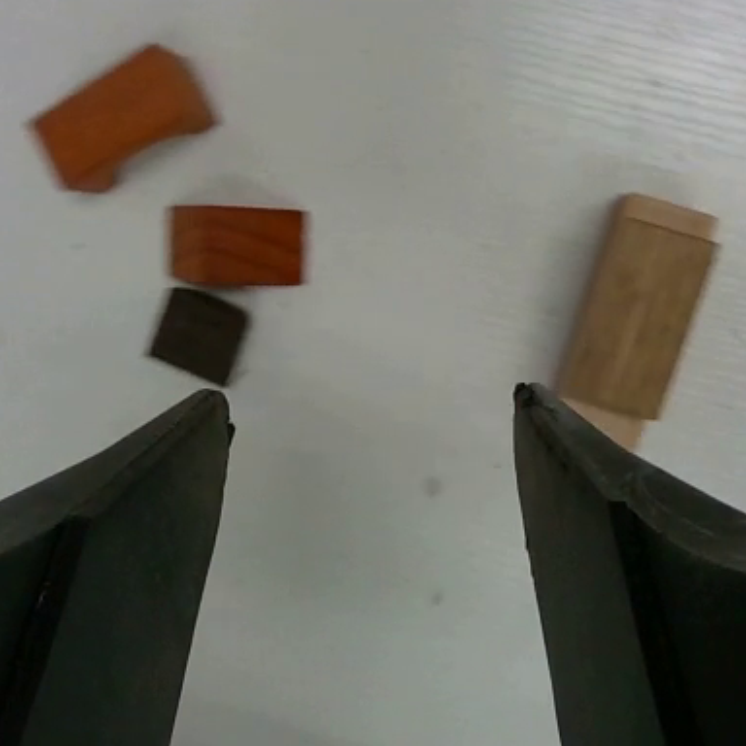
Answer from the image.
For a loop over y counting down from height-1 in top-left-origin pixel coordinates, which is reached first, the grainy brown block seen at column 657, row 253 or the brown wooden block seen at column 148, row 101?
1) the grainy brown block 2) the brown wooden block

1

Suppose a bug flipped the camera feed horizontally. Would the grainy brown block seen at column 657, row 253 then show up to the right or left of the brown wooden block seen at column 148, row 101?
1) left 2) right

1

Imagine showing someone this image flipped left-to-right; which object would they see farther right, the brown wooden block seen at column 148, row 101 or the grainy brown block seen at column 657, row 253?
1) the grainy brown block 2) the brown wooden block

2

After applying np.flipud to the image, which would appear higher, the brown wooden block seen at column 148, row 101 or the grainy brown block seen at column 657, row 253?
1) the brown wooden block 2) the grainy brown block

2

